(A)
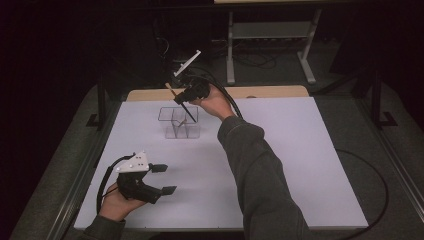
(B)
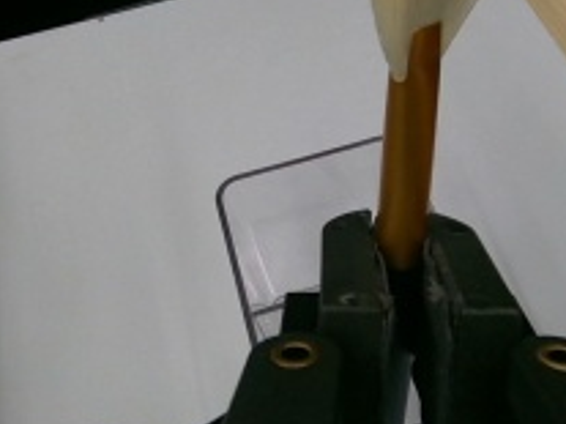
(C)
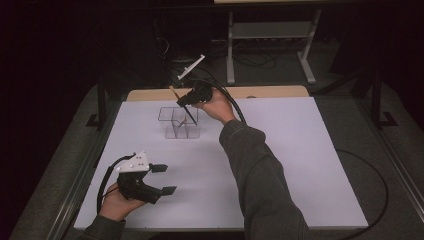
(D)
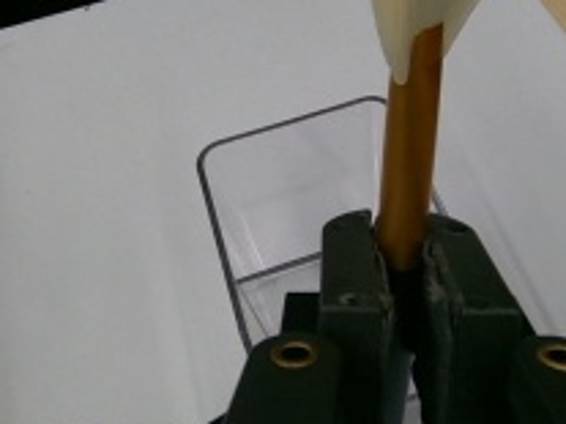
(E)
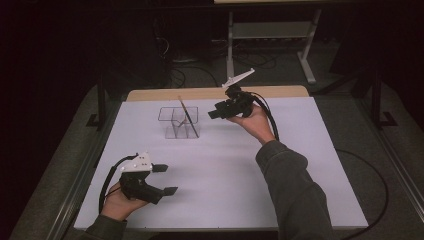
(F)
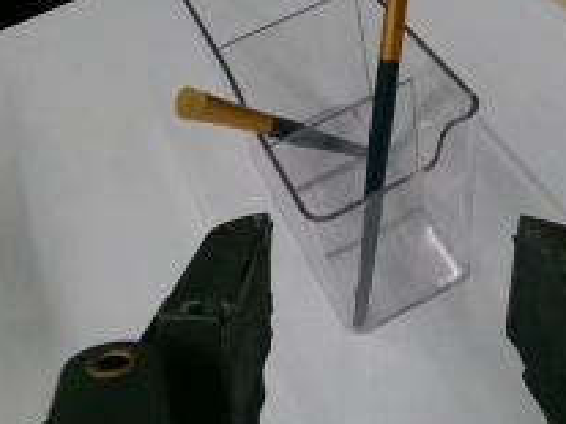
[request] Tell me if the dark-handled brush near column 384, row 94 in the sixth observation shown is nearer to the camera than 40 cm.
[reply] Yes.
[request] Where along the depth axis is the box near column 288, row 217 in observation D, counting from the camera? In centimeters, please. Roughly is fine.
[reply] I'd estimate 21 cm.
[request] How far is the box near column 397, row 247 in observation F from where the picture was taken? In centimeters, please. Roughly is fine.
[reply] Roughly 21 cm.
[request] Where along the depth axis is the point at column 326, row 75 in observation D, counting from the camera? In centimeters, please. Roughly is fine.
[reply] Depth: 32 cm.
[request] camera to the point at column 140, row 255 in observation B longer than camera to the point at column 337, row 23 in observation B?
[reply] No.
